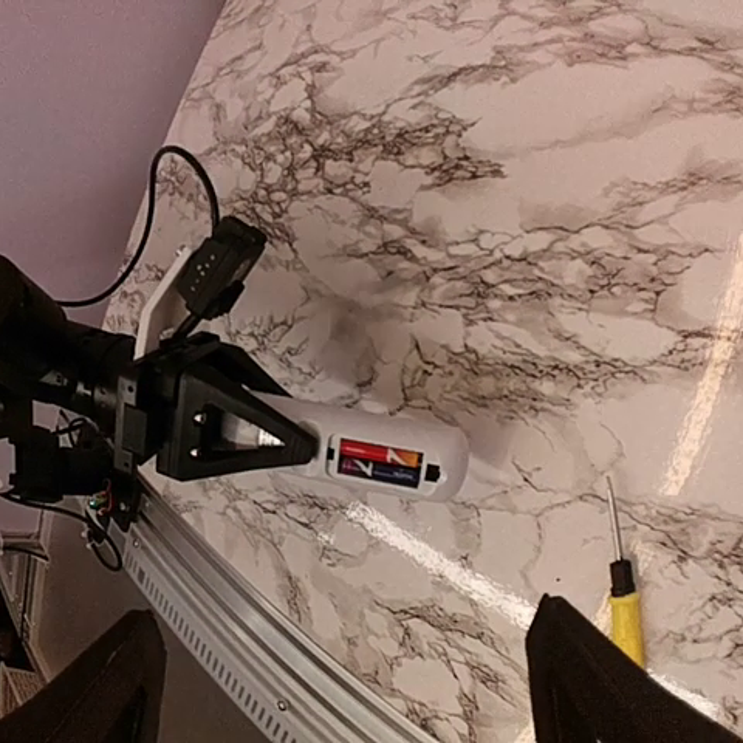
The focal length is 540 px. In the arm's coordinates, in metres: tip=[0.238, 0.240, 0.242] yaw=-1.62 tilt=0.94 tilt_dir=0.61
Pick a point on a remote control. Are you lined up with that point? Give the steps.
Remote control: at (432, 457)
Spot straight below the gripper: (604, 528)
Offset right in the picture ≈ -0.077 m
Offset up in the picture ≈ 0.045 m
Picture right, in the arm's axes = (cos(yaw), sin(yaw)) = (cos(-1.62), sin(-1.62)) = (-0.049, -0.999)
Picture up, in the arm's axes = (-sin(yaw), cos(yaw)) = (0.999, -0.049)
Move = offset right * picture right + offset up * picture up = -0.077 * (-0.049, -0.999) + 0.045 * (0.999, -0.049) = (0.049, 0.075) m
New position = tip + move = (0.238, 0.240) + (0.049, 0.075) = (0.287, 0.315) m
Distance to move = sqrt(0.049^2 + 0.075^2) = 0.090 m
Lined up (within 0.02 m)? 0.090 >= 0.02, so no
